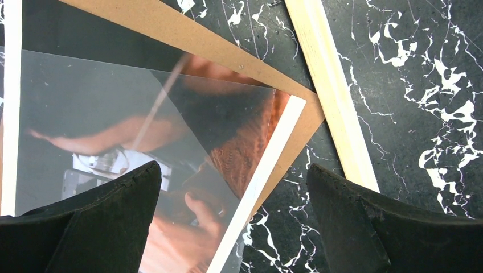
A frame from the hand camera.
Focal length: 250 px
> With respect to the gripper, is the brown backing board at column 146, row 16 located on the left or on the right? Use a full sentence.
The side of the gripper that the brown backing board at column 146, row 16 is on is the left.
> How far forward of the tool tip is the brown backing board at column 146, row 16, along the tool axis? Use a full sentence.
Measured along the approach axis, the fingertips are short of the brown backing board at column 146, row 16 by 14.6 cm.
